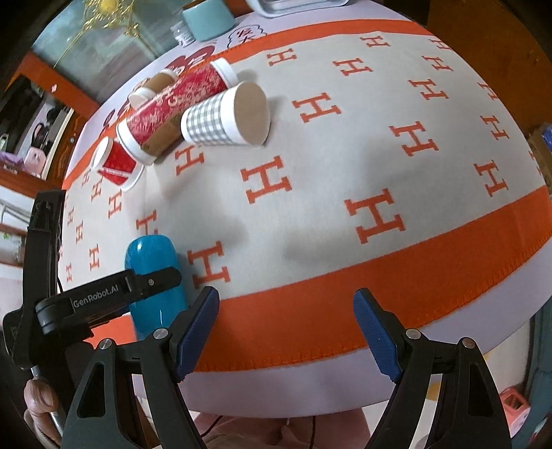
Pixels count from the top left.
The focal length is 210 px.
the point at (275, 206) camera distance	21.0 centimeters
which nearer the point at (219, 373) vs the point at (433, 272)	the point at (433, 272)
Euclidean distance the point at (433, 272) to the point at (275, 206)	17.0 centimeters
